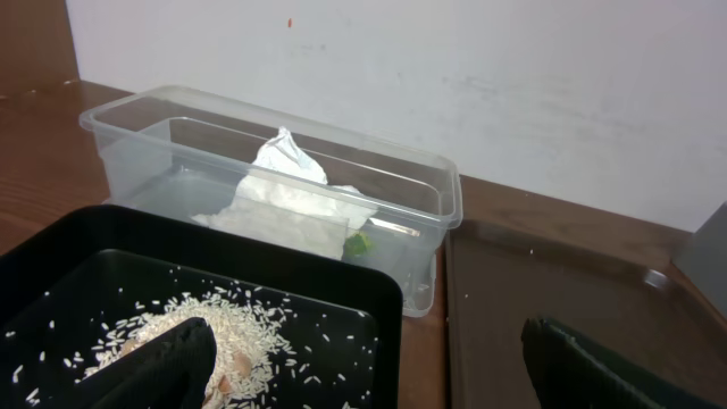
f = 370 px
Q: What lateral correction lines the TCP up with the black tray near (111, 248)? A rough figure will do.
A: left by 22 cm
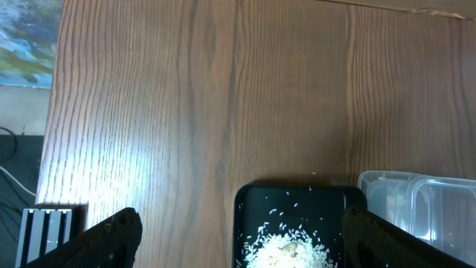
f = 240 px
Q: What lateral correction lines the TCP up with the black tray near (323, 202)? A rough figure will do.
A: right by 13 cm
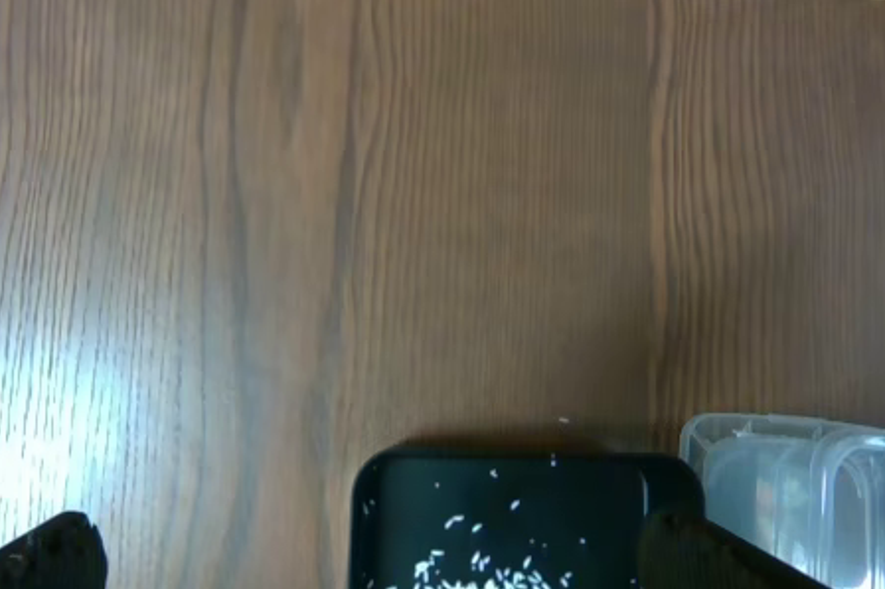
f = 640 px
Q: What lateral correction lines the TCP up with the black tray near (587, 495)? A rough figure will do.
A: right by 13 cm
